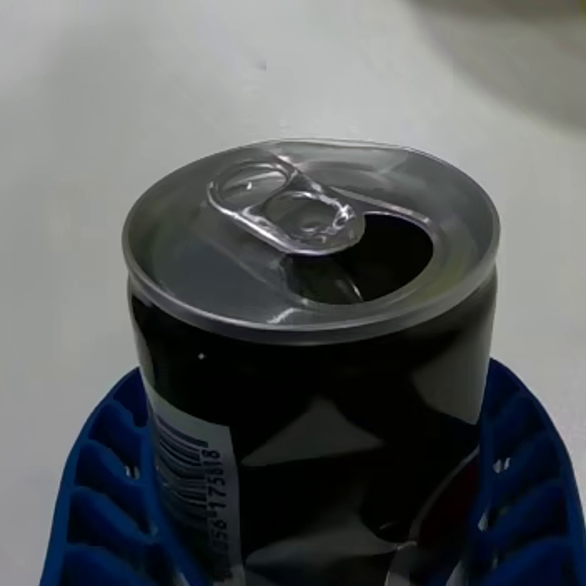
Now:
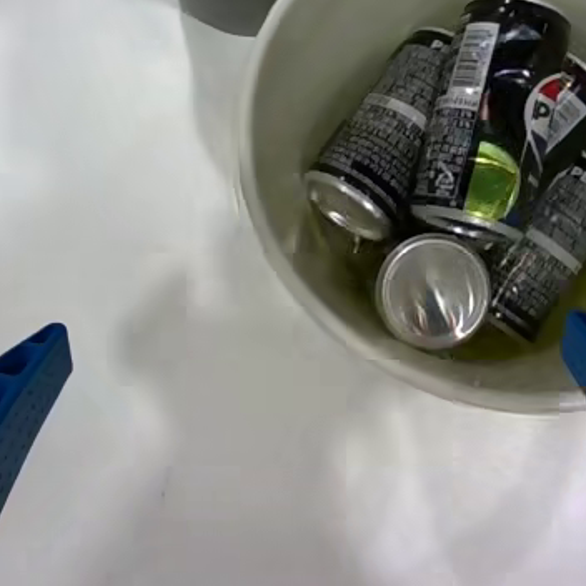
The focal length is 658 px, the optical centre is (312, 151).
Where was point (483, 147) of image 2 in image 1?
out of view
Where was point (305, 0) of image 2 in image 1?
out of view
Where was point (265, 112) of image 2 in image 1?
out of view
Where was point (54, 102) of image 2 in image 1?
out of view
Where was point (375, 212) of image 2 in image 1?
out of view
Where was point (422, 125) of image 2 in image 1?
out of view
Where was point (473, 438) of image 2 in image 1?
out of view
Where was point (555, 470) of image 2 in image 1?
out of view
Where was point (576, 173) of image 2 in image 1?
out of view
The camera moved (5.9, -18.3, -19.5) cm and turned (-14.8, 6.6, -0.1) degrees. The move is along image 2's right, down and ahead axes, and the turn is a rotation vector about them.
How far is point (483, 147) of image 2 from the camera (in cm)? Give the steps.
Same point in image 1: out of view, so can't triangulate
Estimated depth ~ 27.7 cm
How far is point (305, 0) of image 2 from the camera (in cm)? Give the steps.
Same point in image 1: out of view, so can't triangulate
Estimated depth ~ 27.6 cm
